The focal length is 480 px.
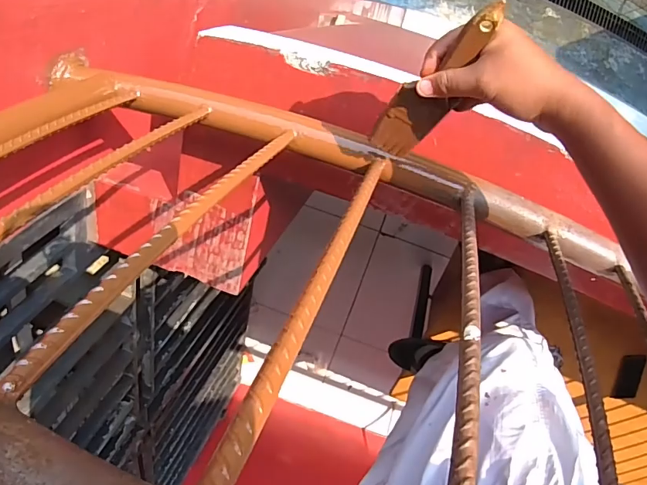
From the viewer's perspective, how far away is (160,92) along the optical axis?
1.695ft

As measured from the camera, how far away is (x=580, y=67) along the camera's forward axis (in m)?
4.341

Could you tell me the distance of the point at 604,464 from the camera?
212mm

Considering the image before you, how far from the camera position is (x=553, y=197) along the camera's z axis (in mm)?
543

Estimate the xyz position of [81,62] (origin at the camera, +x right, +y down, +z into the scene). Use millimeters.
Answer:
(-313, -252, 546)

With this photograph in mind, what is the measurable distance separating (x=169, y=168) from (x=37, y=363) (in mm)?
646

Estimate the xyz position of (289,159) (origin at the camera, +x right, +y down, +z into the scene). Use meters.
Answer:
(-0.044, -0.111, 0.627)

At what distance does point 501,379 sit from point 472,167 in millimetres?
271

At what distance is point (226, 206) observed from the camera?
0.674 m

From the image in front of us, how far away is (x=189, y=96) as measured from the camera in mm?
517

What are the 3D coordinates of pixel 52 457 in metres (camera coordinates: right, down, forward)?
(-0.093, 0.072, 0.132)

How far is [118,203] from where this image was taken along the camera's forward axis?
0.714 metres

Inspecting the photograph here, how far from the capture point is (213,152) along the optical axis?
2.110ft

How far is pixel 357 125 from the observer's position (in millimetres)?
567
